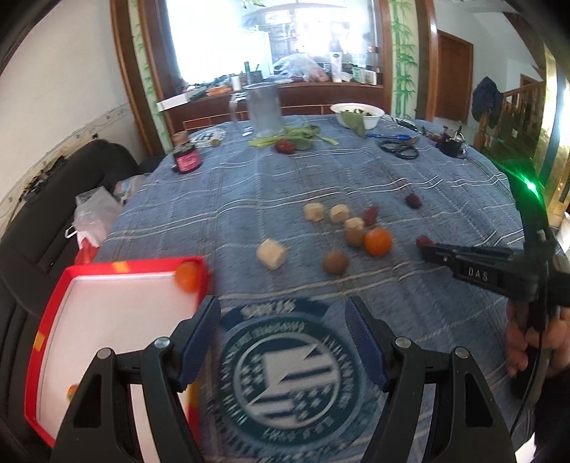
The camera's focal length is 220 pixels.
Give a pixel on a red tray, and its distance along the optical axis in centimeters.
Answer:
<118, 266>, 22.1 centimeters
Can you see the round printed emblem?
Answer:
Yes
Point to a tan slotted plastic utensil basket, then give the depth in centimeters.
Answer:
Tan slotted plastic utensil basket not visible
